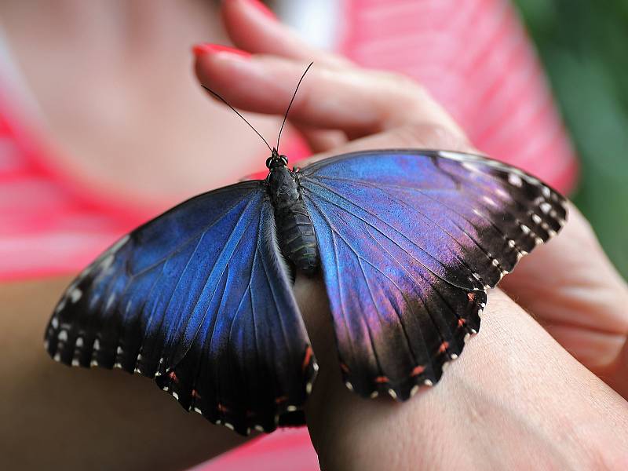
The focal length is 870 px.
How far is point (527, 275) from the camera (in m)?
0.23
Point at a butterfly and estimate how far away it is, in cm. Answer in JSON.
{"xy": [312, 227], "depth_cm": 19.2}
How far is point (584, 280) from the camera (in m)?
0.23
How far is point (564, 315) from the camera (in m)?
0.23
